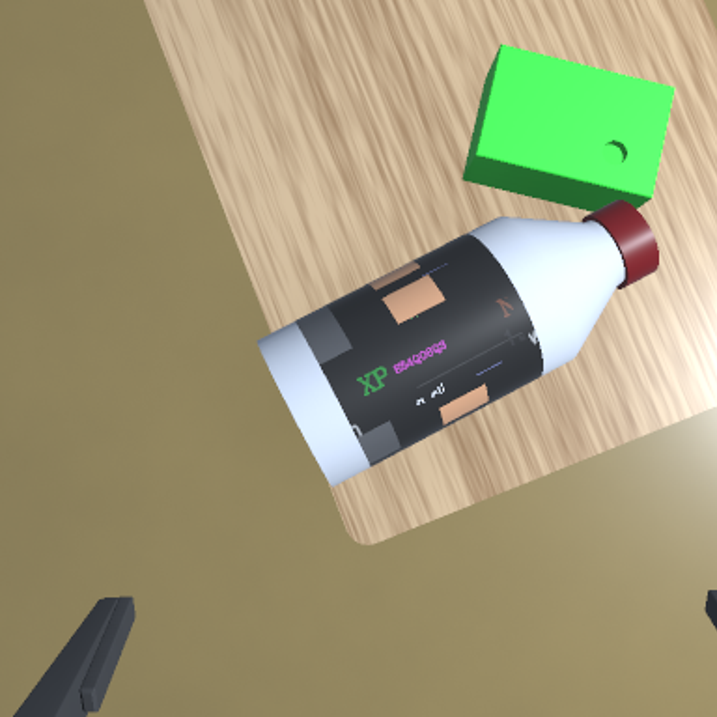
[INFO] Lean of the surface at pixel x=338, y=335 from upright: 58°
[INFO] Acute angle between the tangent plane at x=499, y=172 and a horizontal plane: 90°
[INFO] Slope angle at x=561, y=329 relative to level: 36°
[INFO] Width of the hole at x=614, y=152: 0.009 metres
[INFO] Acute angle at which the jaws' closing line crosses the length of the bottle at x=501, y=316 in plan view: 27°
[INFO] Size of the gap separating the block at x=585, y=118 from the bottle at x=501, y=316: 0.004 metres
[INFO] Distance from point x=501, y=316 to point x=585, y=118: 0.091 metres
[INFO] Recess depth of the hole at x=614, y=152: 0.005 metres
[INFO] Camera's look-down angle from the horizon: 85°
